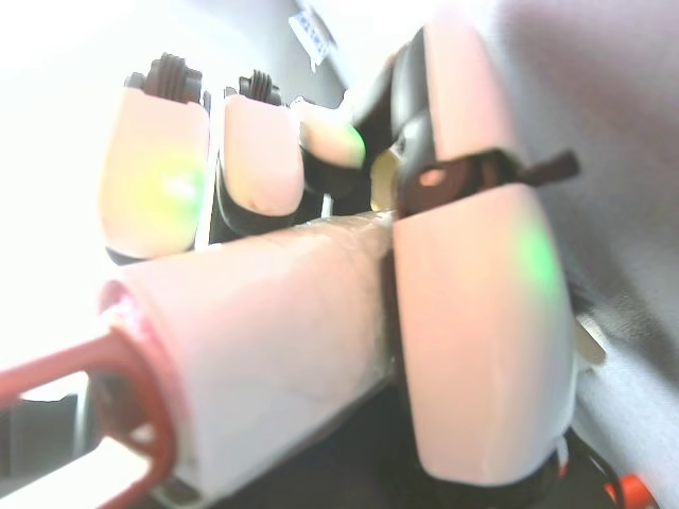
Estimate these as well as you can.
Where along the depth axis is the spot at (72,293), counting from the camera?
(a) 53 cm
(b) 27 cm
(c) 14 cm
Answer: a
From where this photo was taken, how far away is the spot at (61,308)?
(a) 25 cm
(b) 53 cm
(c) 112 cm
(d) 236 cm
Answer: b
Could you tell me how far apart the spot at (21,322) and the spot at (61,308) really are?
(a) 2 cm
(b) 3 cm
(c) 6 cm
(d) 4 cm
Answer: c
